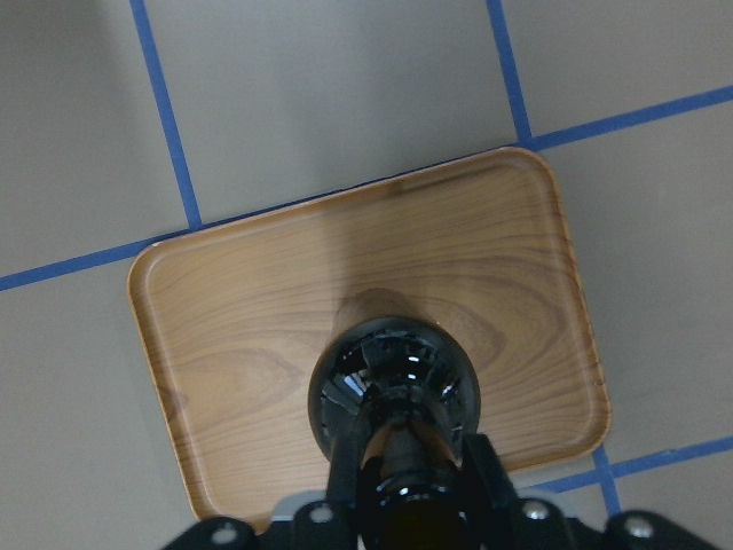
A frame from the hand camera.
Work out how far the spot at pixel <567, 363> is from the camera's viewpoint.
approx. 37.7 cm
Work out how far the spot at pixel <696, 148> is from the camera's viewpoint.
approx. 36.8 cm
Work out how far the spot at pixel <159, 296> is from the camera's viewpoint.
approx. 38.6 cm
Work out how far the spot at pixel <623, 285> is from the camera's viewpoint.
approx. 37.6 cm
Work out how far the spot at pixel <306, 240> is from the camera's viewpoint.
approx. 38.0 cm
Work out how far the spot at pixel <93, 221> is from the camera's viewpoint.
approx. 38.7 cm
